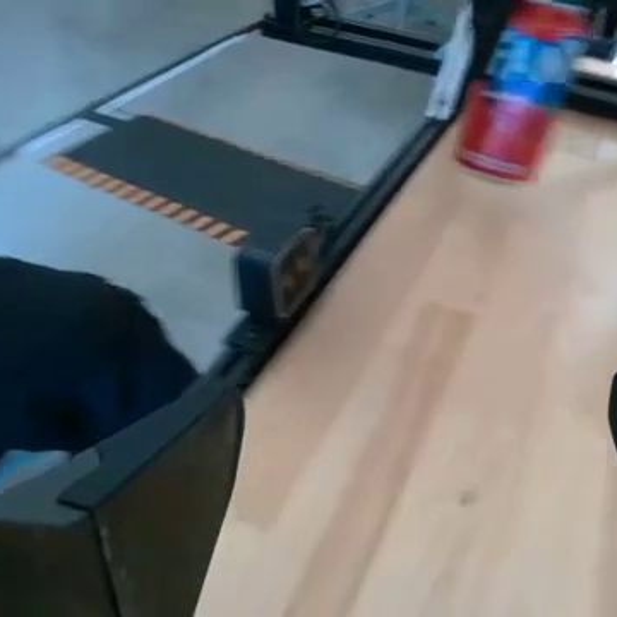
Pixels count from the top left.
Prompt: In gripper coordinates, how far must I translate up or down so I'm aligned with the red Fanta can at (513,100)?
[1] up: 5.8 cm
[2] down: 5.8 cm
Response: 1

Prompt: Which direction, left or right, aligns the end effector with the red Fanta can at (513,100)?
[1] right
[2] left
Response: 1

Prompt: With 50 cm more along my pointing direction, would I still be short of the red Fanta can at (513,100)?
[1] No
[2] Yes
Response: 1

